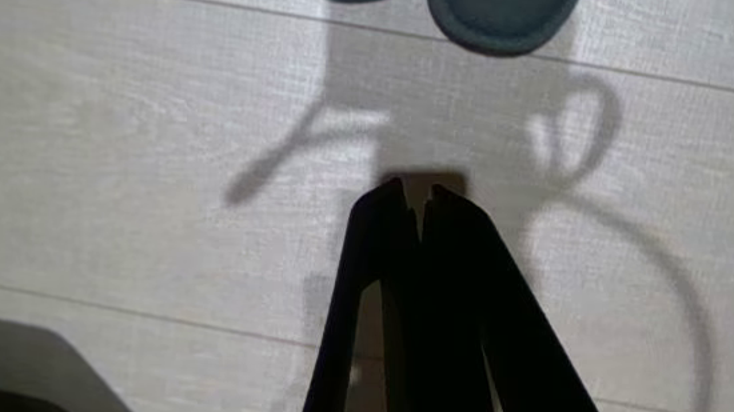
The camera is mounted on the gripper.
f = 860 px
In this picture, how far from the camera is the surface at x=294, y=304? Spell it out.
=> Fifty-two centimetres
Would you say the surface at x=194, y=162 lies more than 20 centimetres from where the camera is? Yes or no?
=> Yes
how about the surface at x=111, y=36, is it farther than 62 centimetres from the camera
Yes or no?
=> No
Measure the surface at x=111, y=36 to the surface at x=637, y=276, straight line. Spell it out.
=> Thirty-three centimetres
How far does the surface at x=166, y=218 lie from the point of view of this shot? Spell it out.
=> Fifty-two centimetres
